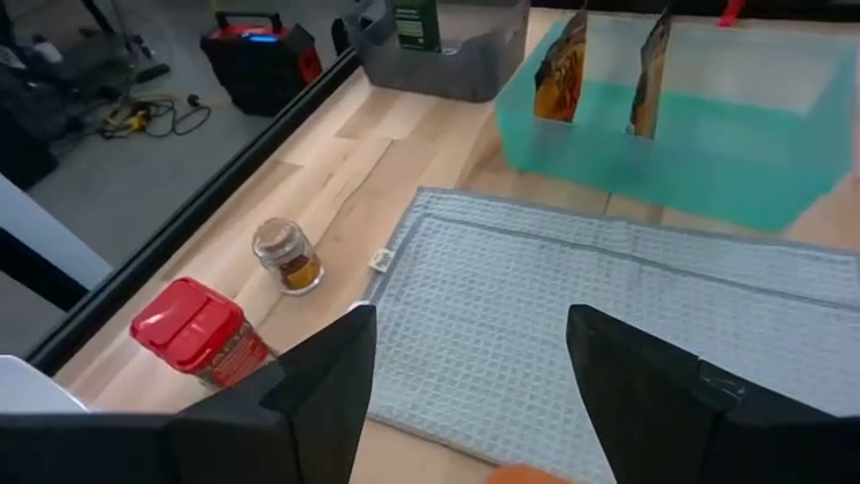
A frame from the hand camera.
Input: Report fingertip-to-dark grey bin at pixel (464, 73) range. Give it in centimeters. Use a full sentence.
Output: From the fingertips, the distance to the dark grey bin comes to 42.2 cm.
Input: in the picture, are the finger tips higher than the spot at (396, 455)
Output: Yes.
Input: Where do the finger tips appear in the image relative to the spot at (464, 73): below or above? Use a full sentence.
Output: In the image, the finger tips are below the spot at (464, 73).
